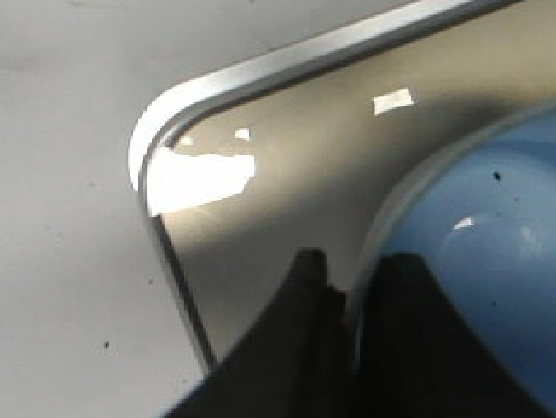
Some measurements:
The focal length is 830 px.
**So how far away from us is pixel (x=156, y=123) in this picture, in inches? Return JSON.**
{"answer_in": 7.4}

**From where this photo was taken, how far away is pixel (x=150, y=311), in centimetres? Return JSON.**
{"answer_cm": 22.9}

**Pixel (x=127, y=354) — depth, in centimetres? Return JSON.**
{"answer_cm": 23.1}

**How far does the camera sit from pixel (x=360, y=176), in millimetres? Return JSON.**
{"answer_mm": 185}

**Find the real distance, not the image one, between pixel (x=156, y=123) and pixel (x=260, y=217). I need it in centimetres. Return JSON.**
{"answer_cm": 3.1}

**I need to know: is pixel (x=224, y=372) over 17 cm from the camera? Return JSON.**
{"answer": false}

